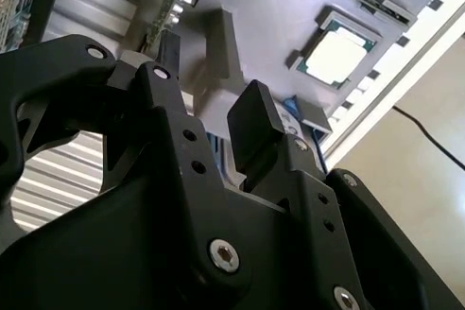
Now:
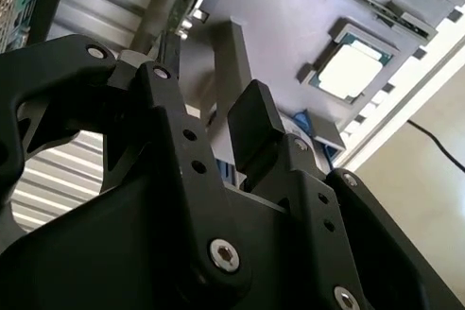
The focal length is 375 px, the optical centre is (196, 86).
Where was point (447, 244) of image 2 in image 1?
[444, 240]
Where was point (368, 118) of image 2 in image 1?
[354, 104]
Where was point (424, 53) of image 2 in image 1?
[407, 40]
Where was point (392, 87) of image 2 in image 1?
[377, 73]
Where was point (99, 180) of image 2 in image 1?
[97, 166]
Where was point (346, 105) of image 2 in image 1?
[333, 90]
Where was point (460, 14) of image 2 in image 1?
[441, 3]
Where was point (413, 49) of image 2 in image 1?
[396, 36]
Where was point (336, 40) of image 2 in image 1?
[322, 27]
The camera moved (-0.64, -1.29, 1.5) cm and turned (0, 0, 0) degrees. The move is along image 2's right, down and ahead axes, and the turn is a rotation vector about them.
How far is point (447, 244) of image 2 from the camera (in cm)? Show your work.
Same point in image 1: (444, 240)
Lens distortion: small
With the camera's turn undone = (444, 240) rotated by (0, 0, 0) degrees = (444, 240)
Disparity in y = 240 - 244 = -4 px, too small to triangulate
Depth: about 177.7 cm
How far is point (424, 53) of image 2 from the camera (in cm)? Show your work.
Same point in image 1: (407, 40)
Lens distortion: small
With the camera's turn undone = (407, 40) rotated by (0, 0, 0) degrees = (407, 40)
Disparity in x = 407 - 424 = -17 px
Pixels from centre = 407 - 196 = 211 px
Depth = (focal length * move right - pixels from centre * move ahead) / disparity = (375 * (-0.64) - 211 * 1.5) / (-17) = (-240 - 316.5) / (-17) = -556.5 / (-17) = 32.7 cm
